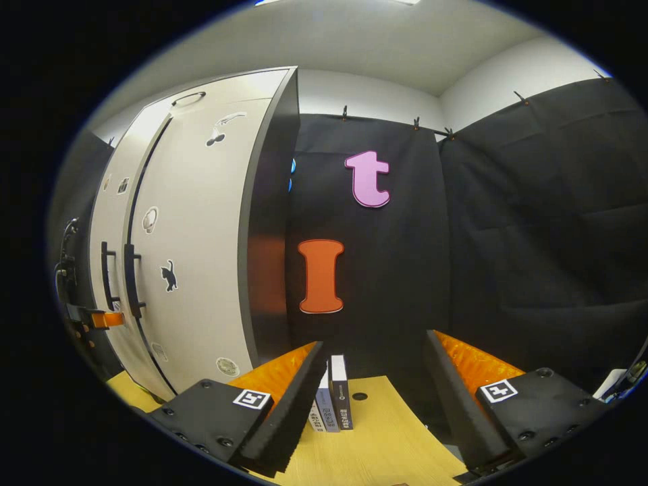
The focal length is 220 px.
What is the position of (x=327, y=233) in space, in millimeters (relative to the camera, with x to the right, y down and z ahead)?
(14, -43, 835)

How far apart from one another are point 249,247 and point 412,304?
0.73 m

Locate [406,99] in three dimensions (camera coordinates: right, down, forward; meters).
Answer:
(0.689, -1.580, 1.518)

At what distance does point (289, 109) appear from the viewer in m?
0.46

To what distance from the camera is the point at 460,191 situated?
2.725 feet

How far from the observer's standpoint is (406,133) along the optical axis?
3.049 ft

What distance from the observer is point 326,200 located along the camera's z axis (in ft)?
2.80

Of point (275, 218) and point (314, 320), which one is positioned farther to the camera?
point (314, 320)

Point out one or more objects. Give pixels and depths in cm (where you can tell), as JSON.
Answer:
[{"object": "cabinet", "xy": [198, 223], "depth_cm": 31.1}, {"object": "bench", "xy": [373, 432]}]

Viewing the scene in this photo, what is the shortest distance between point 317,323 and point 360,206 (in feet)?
1.82

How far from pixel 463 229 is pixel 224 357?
0.98 metres

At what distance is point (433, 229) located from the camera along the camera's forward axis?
0.85 metres

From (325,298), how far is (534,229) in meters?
0.83

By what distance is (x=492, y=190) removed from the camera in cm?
65.7

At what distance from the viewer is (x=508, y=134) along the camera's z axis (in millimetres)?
532

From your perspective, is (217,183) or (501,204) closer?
(217,183)

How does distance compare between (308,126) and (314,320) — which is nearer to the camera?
(314,320)

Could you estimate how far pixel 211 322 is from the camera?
0.986 feet
